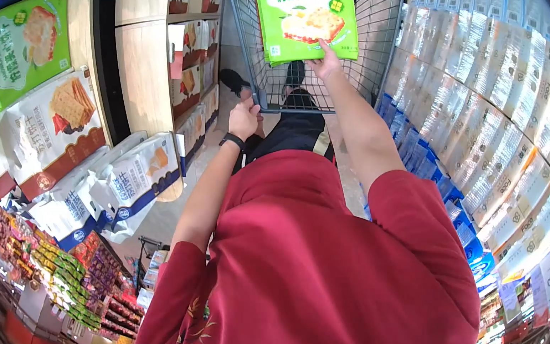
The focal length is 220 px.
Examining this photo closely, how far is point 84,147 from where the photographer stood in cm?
48.4

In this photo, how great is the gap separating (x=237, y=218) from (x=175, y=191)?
632 mm

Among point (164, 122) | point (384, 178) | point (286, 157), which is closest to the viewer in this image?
point (384, 178)

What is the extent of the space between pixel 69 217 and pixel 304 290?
2.215 feet

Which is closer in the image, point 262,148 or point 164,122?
point 262,148

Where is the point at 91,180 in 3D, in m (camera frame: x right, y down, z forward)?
(-0.535, 0.019, 0.480)

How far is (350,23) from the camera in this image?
0.524 metres

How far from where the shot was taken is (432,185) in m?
0.262

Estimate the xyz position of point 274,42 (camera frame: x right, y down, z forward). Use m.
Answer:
(0.005, -0.388, 0.579)

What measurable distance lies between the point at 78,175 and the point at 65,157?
7.2cm

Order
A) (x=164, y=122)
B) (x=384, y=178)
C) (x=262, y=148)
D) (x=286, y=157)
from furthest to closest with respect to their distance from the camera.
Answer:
(x=164, y=122), (x=262, y=148), (x=286, y=157), (x=384, y=178)

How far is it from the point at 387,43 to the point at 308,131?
94.0cm

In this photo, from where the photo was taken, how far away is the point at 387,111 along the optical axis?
1.055 meters

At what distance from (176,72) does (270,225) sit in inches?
21.80

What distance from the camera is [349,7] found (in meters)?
0.502

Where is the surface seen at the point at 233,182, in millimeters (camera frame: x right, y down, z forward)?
(-100, 26, 522)

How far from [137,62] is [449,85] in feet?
3.495

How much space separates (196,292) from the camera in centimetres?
27.3

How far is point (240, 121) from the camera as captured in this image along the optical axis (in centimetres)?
48.4

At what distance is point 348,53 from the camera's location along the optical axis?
573 mm

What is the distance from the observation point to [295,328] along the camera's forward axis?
183 mm

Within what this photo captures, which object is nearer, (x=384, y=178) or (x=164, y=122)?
(x=384, y=178)

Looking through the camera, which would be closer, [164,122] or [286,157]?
[286,157]
